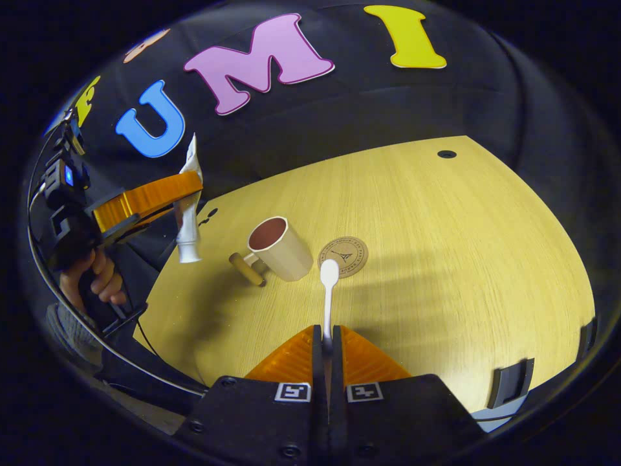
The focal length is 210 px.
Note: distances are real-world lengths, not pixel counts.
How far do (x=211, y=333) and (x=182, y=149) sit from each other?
672 millimetres

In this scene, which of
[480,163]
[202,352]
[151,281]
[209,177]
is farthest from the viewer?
[151,281]

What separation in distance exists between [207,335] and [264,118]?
660mm

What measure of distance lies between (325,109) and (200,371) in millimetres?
790

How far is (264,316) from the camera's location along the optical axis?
325 millimetres

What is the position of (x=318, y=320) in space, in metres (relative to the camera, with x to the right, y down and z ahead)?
(0.011, 0.145, 0.279)

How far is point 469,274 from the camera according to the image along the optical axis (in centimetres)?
22.3

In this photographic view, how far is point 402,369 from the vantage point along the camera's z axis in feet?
0.233

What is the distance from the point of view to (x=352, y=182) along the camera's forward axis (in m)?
0.518

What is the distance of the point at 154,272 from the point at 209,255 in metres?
0.836

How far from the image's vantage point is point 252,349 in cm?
28.2

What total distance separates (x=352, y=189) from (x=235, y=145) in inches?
16.78

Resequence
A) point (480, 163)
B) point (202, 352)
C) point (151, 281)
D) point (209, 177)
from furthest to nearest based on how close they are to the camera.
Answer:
point (151, 281), point (209, 177), point (480, 163), point (202, 352)

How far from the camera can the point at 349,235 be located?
0.387m

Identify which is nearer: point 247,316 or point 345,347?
point 345,347

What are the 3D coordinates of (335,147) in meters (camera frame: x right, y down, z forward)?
(0.079, -0.316, 0.624)

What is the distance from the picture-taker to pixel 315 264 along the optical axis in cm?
36.8

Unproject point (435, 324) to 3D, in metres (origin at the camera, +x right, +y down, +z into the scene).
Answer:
(0.155, 0.129, 0.202)

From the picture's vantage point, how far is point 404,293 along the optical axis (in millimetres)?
255

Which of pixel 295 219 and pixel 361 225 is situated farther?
pixel 295 219

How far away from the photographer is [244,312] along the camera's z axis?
350 mm

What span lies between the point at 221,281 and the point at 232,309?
0.110 m

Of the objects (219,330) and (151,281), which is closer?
(219,330)
